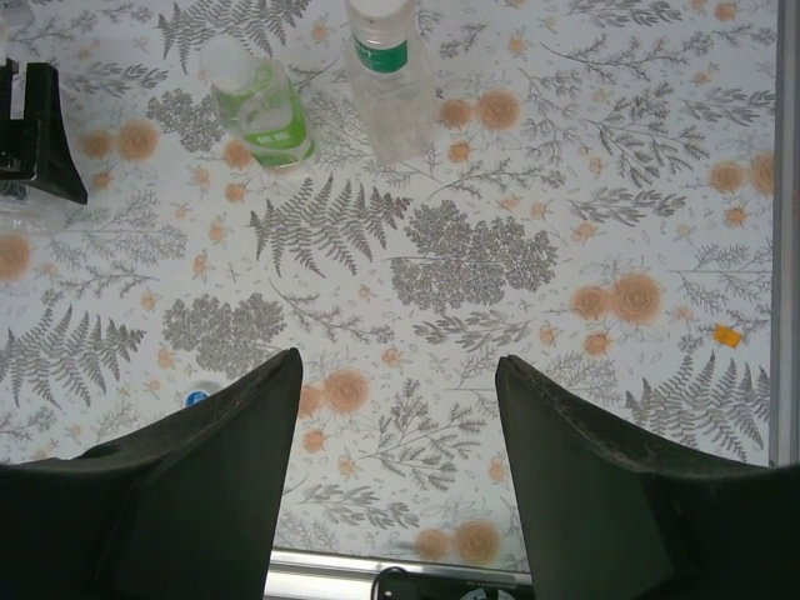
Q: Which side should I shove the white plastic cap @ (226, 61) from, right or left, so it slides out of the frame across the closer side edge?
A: Right
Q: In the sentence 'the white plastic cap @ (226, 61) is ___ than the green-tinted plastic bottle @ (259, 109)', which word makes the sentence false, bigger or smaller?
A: Bigger
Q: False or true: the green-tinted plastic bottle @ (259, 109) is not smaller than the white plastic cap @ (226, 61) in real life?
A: True
